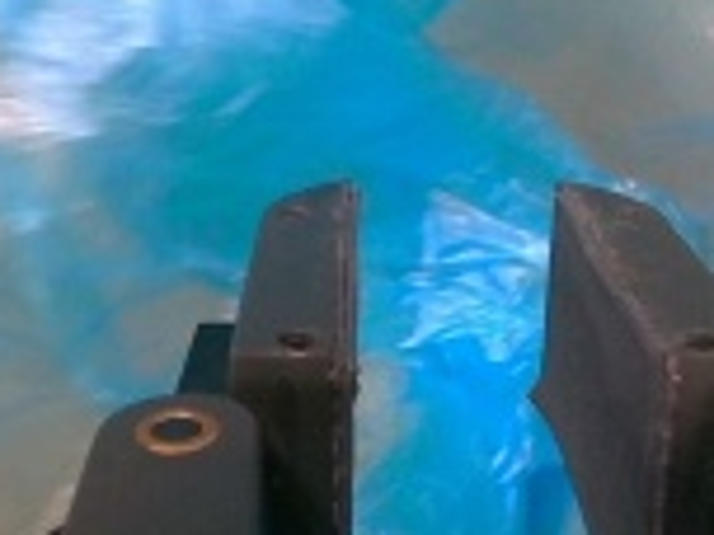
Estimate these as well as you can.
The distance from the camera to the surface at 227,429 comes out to 72 mm.
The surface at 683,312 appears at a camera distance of 81 mm.
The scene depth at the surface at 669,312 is 81 mm.
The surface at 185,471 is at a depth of 67 mm.
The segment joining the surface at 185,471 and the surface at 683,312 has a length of 41 mm.
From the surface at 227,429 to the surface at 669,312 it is 36 mm.
